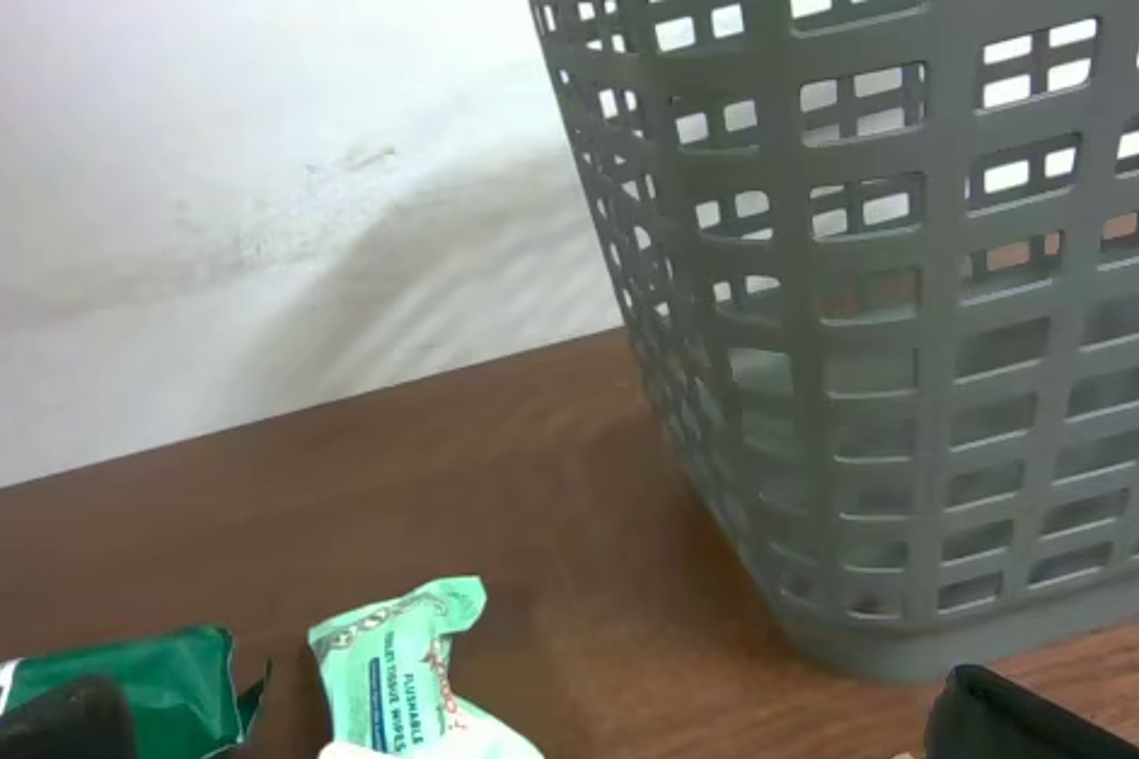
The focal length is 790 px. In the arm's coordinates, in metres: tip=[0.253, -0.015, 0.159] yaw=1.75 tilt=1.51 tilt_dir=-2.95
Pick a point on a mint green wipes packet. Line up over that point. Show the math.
Mint green wipes packet: at (400, 670)
Going straight down, the gripper lands: below the picture
Error right in the picture ≈ -0.083 m
Error up in the picture ≈ 0.142 m
Picture right, in the arm's axes = (cos(yaw), sin(yaw)) = (cos(1.75), sin(1.75)) = (-0.178, 0.984)
Picture up, in the arm's axes = (-sin(yaw), cos(yaw)) = (-0.984, -0.178)
Move = error right × picture right + error up × picture up = -0.083 × (-0.178, 0.984) + 0.142 × (-0.984, -0.178) = (-0.125, -0.107) m
Goal = tip + move = (0.253, -0.015) + (-0.125, -0.107) = (0.128, -0.122) m
Length of the move = √((-0.125)² + (-0.107)²) = 0.165 m
Lined up before moving (within 0.02 m)? 0.165 ≥ 0.02, so no
